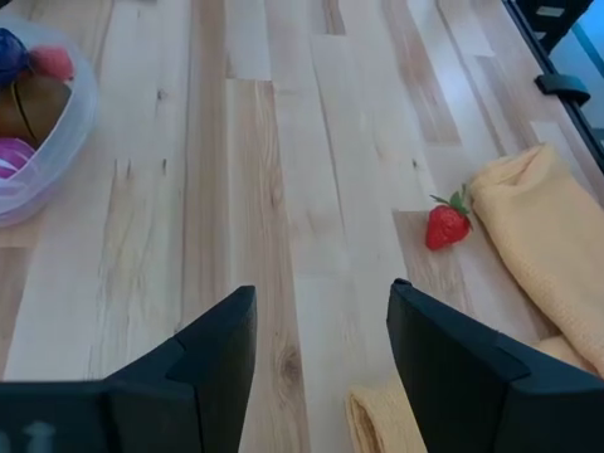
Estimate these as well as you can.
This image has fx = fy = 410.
Prompt: Along the viewing direction, how far away is pixel (310, 145)? (Unit: centimeters) Number only.
Response: 35.7

Prompt: From the camera's point of view, how much farther is pixel (456, 217) than pixel (276, 388)? (Unit: centimeters) Number only.
Response: 6.0

Prompt: Okay, how far behind pixel (252, 248) does pixel (466, 78) sit? (Unit: centimeters) Number only.
Response: 15.2

Prompt: Can you measure pixel (466, 78) to pixel (456, 217)? (Unit: centimeters) Number only.
Response: 21.5

